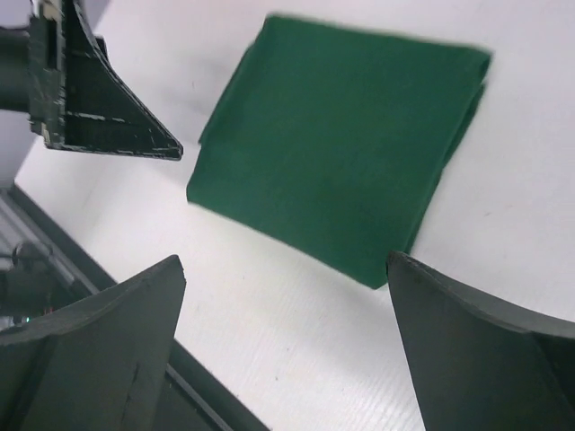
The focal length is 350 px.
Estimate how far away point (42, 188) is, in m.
0.565
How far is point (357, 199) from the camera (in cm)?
31.7
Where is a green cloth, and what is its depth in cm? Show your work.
Position in the image: (336, 126)
Edges: (282, 241), (380, 34)
Size in the image = sqrt((380 - 282)**2 + (241 - 34)**2) = 229 px
Actual size ~ 22.6 cm
Depth = focal length * actual size / size in the image = 350 * 22.6 / 229 = 34.5 cm
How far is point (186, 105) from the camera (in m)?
0.457
